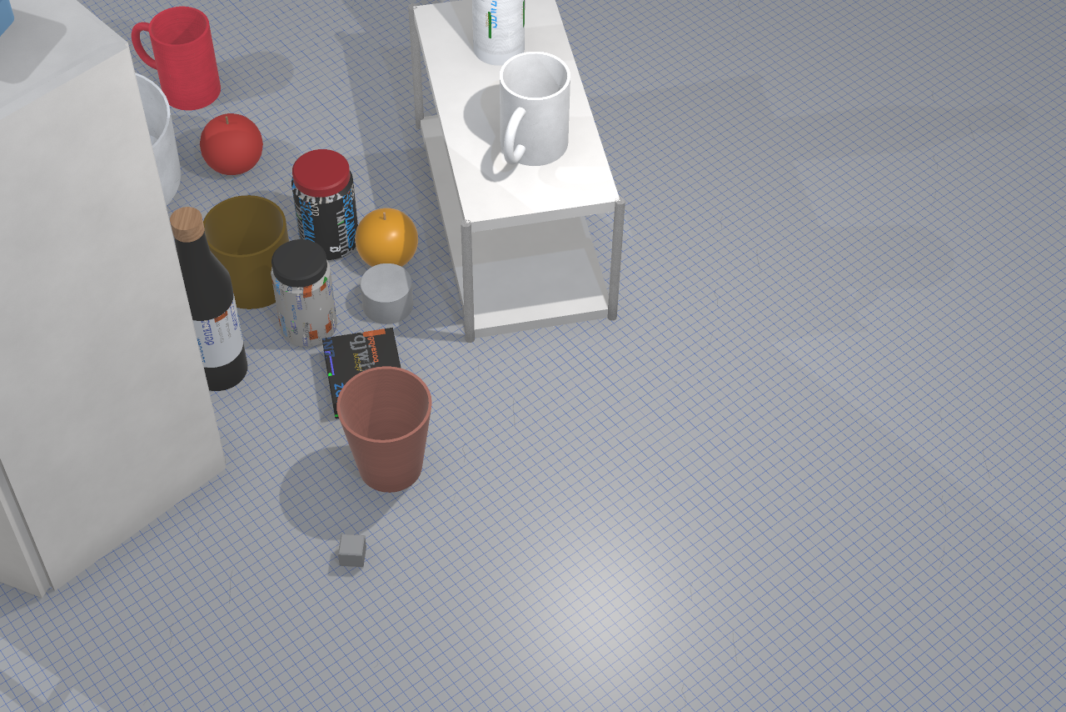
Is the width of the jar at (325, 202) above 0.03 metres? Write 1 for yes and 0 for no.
1

